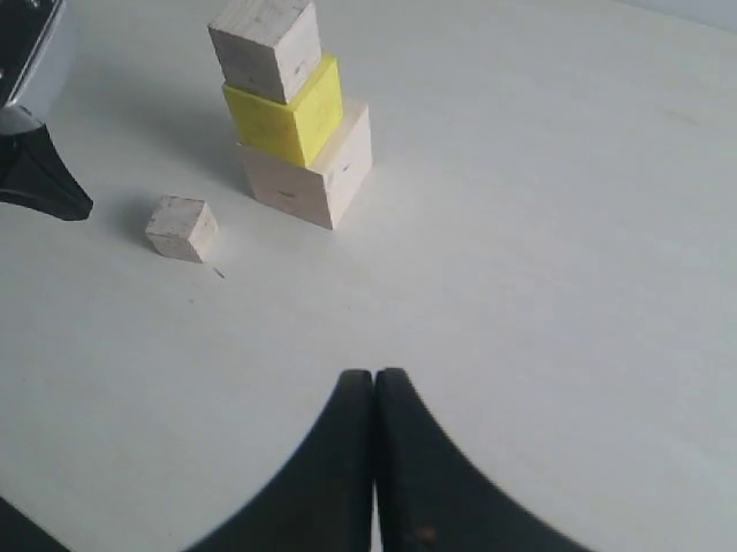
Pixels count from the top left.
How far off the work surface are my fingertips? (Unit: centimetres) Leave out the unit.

29.8

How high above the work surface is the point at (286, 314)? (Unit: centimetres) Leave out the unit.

0.0

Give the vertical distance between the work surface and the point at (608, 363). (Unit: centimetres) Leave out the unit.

0.0

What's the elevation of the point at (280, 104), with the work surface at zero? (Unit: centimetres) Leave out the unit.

14.3

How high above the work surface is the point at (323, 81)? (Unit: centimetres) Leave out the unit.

13.7

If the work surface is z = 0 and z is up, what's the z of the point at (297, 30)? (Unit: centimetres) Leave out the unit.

18.7

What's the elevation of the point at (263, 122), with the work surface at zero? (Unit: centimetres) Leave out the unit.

12.0

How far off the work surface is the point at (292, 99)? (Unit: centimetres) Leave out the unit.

14.4

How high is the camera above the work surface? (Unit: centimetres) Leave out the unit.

41.8

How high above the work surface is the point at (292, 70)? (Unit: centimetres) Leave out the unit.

16.5

